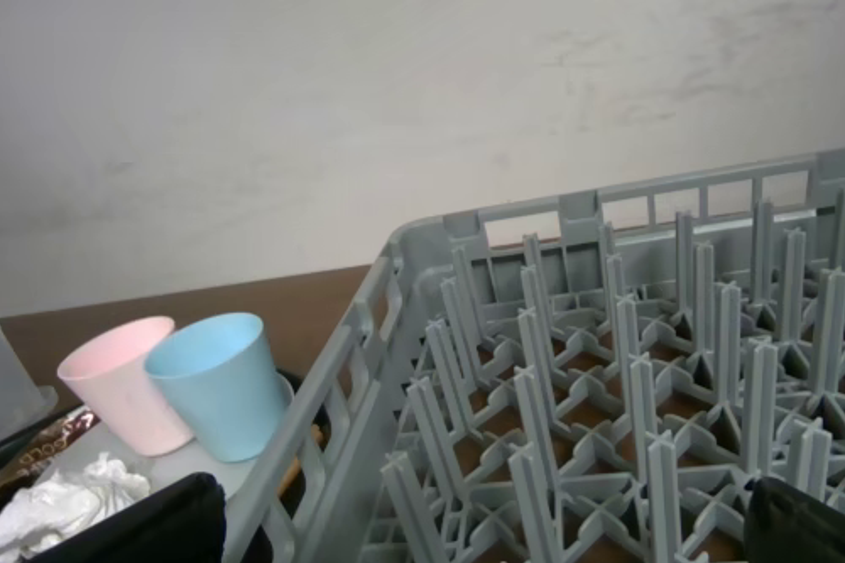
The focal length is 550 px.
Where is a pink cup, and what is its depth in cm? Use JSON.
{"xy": [102, 382], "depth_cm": 35.7}
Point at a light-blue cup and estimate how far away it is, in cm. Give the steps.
Location: (210, 369)
Edges: (183, 418), (269, 353)
Apparent span = √((269 - 183)² + (418 - 353)²) = 108 px
Real span ≈ 6.7 cm
Distance from the camera = focal length × real span / apparent span = 550 × 6.7 / 108 = 34.1 cm
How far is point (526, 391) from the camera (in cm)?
26.3
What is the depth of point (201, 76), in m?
0.587
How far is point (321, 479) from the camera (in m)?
0.263
